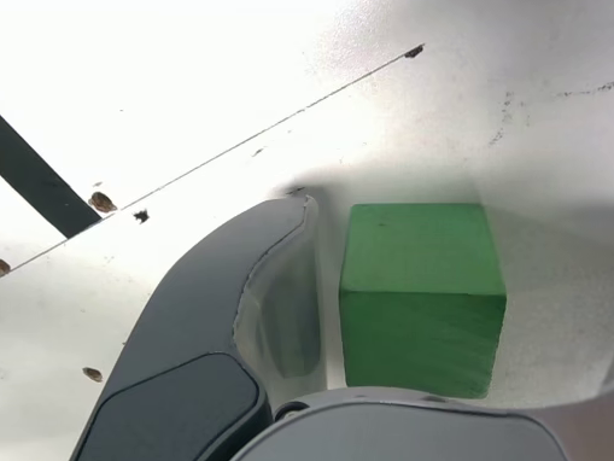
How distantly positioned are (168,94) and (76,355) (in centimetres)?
14.3

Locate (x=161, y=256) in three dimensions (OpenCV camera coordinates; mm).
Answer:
(-53, 10, 171)

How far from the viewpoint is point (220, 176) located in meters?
0.148

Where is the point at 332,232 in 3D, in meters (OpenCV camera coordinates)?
(0.008, 0.001, 0.153)

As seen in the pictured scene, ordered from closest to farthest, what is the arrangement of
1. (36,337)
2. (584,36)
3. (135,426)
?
(135,426) < (584,36) < (36,337)

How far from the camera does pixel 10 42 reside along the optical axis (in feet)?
0.438

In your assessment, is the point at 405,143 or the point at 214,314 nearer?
the point at 214,314

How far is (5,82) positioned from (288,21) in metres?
0.089

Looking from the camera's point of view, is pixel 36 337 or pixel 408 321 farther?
pixel 36 337

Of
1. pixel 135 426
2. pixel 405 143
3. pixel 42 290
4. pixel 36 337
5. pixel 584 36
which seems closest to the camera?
pixel 135 426

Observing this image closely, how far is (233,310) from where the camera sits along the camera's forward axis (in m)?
0.081

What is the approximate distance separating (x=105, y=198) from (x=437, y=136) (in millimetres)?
110

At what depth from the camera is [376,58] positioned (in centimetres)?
12.0

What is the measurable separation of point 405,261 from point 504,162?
4.1 cm

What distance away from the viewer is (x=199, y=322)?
8.0cm

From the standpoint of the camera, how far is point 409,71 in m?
0.121

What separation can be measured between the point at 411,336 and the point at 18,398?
233mm

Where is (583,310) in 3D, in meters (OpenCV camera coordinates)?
(0.092, 0.027, 0.155)

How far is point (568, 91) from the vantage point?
0.117 m

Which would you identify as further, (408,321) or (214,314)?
(408,321)

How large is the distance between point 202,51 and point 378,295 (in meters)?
0.079

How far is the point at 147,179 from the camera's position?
0.153m

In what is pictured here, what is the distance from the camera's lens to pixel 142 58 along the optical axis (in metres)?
0.130
